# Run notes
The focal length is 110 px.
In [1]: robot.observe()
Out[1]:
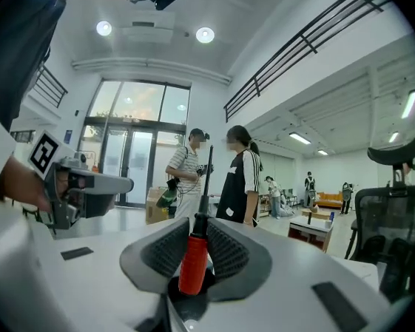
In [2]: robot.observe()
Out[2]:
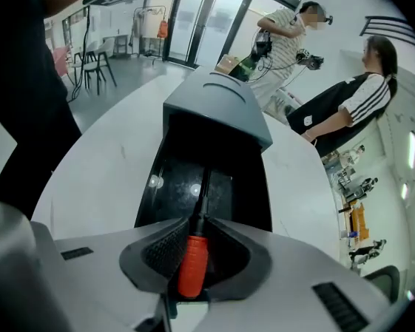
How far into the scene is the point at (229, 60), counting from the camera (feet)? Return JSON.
{"result_ft": 6.5}
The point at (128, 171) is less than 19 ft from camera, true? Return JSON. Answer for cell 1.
{"result": true}
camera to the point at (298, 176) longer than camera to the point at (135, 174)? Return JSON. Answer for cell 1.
{"result": true}
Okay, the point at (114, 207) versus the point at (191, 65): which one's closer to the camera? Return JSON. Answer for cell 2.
{"result": "point at (114, 207)"}
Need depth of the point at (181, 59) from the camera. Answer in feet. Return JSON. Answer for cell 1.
{"result_ft": 10.0}
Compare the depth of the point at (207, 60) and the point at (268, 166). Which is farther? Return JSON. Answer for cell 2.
{"result": "point at (207, 60)"}
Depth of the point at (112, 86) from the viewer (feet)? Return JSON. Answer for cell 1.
{"result_ft": 9.0}
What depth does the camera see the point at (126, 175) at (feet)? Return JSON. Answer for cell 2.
{"result_ft": 0.6}
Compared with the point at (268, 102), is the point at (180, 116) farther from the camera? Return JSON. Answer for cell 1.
{"result": true}
